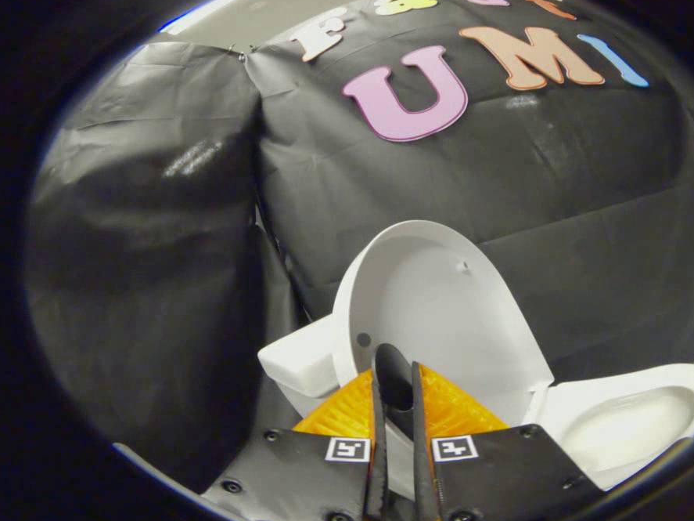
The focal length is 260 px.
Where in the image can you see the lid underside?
[463,266]

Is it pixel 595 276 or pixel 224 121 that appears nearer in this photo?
pixel 595 276

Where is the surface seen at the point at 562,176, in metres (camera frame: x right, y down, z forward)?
(0.440, -0.217, 0.371)

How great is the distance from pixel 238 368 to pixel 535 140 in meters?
0.814

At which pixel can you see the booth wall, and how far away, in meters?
[524, 180], 0.422 meters

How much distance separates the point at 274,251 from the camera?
741 millimetres

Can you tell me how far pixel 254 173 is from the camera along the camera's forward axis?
0.734 metres

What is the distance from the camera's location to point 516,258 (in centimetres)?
46.0

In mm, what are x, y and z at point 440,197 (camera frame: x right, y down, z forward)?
(203, -163, 529)

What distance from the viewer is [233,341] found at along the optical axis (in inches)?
18.30

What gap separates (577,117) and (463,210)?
0.403 meters

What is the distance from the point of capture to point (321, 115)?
63.6cm

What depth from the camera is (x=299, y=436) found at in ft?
0.219

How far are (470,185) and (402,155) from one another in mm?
181

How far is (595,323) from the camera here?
0.365m

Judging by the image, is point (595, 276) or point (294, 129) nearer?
point (595, 276)

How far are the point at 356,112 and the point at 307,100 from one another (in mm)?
197

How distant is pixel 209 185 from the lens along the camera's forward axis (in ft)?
1.773

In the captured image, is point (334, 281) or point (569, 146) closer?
point (569, 146)
